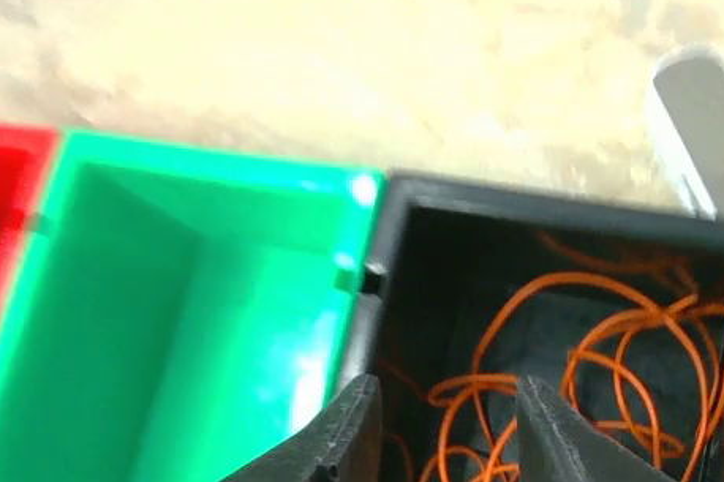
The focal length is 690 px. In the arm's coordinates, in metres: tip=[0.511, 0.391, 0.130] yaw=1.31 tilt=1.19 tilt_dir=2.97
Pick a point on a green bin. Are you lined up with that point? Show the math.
Green bin: at (163, 365)
Going straight down, the gripper lands at: (510, 435)
Error right in the picture ≈ -0.149 m
Error up in the picture ≈ 0.034 m
Picture right, in the arm's axes = (cos(yaw), sin(yaw)) = (cos(1.31), sin(1.31)) = (0.258, 0.966)
Picture up, in the arm's axes = (-sin(yaw), cos(yaw)) = (-0.966, 0.258)
Move = error right × picture right + error up × picture up = -0.149 × (0.258, 0.966) + 0.034 × (-0.966, 0.258) = (-0.071, -0.135) m
Goal = tip + move = (0.511, 0.391) + (-0.071, -0.135) = (0.440, 0.256) m
Distance to move = √((-0.071)² + (-0.135)²) = 0.153 m
Lined up (within 0.02 m)? 0.153 ≥ 0.02, so no
